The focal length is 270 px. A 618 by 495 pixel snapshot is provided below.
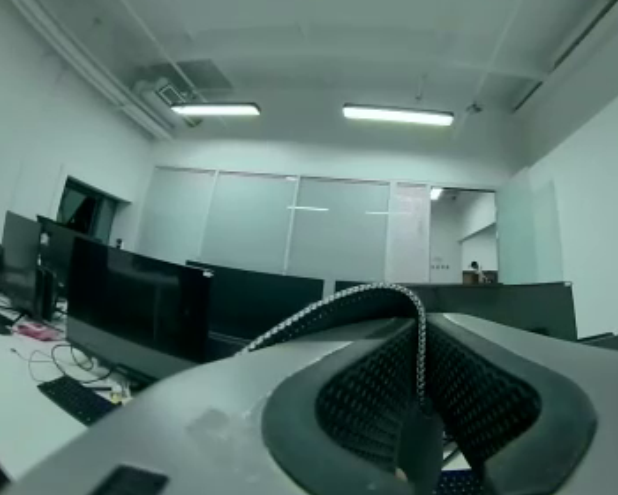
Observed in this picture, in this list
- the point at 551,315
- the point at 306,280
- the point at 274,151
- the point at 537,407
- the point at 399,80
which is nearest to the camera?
the point at 537,407

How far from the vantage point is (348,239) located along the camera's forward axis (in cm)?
314.5

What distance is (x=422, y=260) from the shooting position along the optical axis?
2.90 metres

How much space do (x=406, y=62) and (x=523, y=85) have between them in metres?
1.62

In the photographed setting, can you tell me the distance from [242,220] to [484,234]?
3.18 m

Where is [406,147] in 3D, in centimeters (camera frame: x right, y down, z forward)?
(119.5, -125.8, 305.2)

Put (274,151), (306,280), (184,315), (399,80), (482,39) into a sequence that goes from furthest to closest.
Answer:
(274,151)
(399,80)
(482,39)
(306,280)
(184,315)

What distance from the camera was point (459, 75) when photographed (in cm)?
233.8

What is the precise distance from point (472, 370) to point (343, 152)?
11.243ft

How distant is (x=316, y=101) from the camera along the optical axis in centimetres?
340.5

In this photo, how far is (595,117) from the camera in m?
1.11

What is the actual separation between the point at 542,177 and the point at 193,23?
14.033ft

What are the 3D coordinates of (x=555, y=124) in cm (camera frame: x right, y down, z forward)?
(247.2, -119.4, 173.0)

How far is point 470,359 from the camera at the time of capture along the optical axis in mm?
76

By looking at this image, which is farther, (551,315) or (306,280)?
(306,280)

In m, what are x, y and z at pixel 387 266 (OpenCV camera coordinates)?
(0.870, 0.232, 2.996)

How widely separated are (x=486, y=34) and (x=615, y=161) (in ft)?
5.87

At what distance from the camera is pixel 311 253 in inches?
127.35

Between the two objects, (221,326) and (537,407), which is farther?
(221,326)

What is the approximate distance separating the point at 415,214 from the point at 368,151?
1027 mm

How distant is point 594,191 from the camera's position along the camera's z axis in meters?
1.26

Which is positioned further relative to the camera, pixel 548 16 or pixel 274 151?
pixel 274 151

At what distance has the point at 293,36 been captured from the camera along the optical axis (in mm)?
2406
